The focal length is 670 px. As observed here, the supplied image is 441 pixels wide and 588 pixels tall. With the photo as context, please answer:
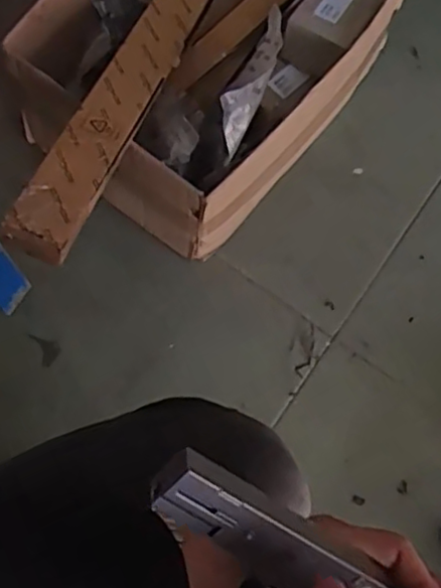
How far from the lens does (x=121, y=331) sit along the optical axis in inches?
34.05

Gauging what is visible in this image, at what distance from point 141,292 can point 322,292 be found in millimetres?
234

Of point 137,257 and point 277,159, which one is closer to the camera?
point 277,159

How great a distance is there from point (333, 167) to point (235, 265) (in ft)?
0.647

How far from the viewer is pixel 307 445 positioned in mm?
839

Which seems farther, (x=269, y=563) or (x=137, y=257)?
(x=137, y=257)

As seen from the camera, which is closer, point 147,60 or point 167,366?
point 147,60

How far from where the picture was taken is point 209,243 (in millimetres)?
843

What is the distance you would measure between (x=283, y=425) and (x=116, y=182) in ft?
1.165

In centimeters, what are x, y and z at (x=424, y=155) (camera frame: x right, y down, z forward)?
(28.3, -19.4, 95.0)

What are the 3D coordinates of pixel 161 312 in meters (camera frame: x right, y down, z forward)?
(-0.077, 0.023, 0.872)

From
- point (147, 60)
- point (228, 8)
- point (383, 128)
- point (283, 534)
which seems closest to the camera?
point (283, 534)

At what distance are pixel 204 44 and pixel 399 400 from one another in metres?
0.501

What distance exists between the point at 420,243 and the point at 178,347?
34.9 centimetres

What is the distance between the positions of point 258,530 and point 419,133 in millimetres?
738

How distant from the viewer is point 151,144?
0.737 m

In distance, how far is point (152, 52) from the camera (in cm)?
74.9

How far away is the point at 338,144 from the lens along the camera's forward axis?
937 millimetres

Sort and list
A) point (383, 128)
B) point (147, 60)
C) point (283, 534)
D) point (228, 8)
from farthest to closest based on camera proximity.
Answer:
point (383, 128) > point (228, 8) > point (147, 60) > point (283, 534)

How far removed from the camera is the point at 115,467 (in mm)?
454

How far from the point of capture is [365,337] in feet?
2.848

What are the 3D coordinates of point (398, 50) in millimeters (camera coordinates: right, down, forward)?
(261, -359, 991)

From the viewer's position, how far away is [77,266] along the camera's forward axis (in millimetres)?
862
